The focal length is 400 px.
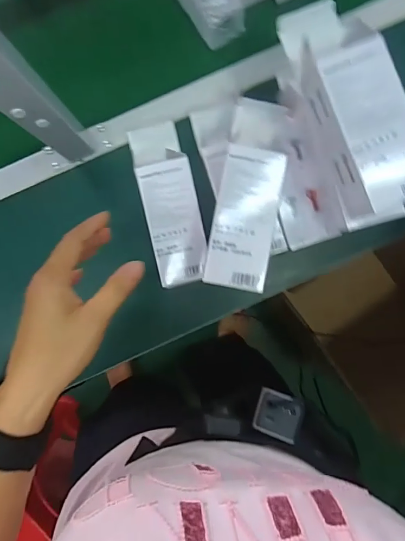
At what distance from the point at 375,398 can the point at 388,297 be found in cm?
31.5

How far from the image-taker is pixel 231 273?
1.534 feet

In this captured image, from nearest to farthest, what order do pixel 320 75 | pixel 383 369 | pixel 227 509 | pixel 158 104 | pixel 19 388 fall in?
pixel 227 509 < pixel 19 388 < pixel 320 75 < pixel 158 104 < pixel 383 369

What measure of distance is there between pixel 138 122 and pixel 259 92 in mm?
184

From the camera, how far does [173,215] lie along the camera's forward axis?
0.53 meters

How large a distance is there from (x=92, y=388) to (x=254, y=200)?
114.1 cm

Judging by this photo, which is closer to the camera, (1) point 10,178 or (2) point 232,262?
(2) point 232,262

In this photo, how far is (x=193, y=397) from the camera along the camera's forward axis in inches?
53.57

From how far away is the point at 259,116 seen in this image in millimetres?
516

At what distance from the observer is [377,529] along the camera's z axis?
223mm

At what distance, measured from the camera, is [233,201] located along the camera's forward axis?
461 mm

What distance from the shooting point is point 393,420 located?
122.5 centimetres

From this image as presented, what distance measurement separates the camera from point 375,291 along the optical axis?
49.34 inches

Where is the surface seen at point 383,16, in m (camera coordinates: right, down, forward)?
(0.297, -0.418, 0.642)

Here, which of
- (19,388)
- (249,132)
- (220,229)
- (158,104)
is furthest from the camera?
(158,104)

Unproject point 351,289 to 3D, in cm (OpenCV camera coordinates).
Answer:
(47.9, 5.7, 130.8)

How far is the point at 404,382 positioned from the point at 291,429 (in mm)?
914

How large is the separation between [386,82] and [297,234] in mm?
210

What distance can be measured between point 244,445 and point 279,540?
198 millimetres

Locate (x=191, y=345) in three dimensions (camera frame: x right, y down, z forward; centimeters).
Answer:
(-3.7, 24.9, 136.7)

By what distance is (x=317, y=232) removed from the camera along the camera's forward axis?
53.6 centimetres

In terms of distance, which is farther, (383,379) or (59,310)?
(383,379)
